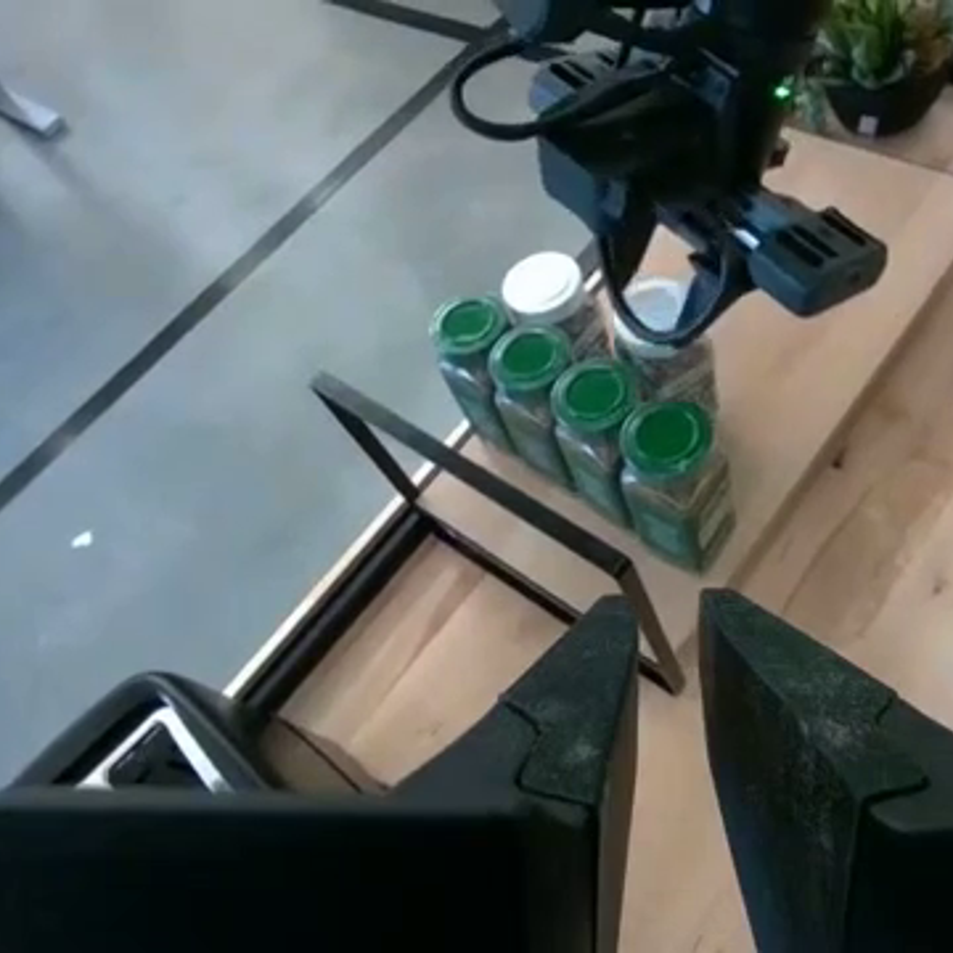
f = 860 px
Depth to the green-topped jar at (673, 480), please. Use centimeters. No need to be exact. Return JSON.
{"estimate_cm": 40}
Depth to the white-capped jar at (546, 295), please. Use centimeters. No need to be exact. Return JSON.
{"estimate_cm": 47}
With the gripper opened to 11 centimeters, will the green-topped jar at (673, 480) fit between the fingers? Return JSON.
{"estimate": true}
